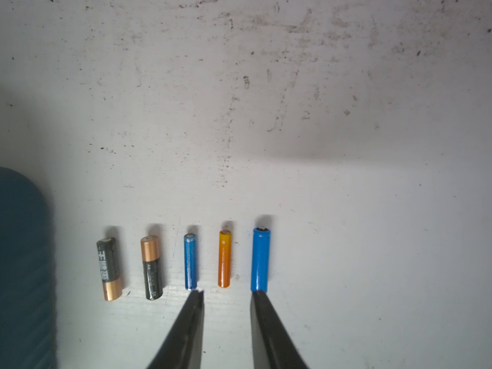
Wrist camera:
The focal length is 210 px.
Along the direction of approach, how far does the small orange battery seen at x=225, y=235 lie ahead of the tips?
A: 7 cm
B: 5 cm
A
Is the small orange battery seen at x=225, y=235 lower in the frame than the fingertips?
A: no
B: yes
A
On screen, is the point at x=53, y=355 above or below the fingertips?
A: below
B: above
A
